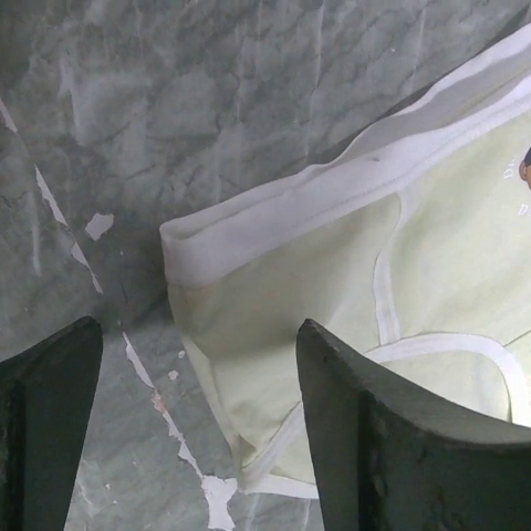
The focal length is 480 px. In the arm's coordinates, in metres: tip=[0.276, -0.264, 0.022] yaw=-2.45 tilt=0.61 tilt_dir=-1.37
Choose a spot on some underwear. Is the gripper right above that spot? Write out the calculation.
Underwear: at (476, 246)
Where the gripper would land: (193, 320)
Offset right in the image ~ 0.116 m
Offset up in the image ~ 0.013 m
Image right, in the arm's axes = (cos(yaw), sin(yaw)) = (cos(-2.45), sin(-2.45)) = (-0.770, -0.638)
Image up, in the arm's axes = (-sin(yaw), cos(yaw)) = (0.638, -0.770)
Move = offset right * image right + offset up * image up = 0.116 * (-0.770, -0.638) + 0.013 * (0.638, -0.770) = (-0.081, -0.084) m
Goal = tip + move = (0.276, -0.264) + (-0.081, -0.084) = (0.195, -0.348) m
Length of the move = sqrt((-0.081)**2 + (-0.084)**2) = 0.117 m
Lined up (within 0.02 m)? 0.117 >= 0.02, so no
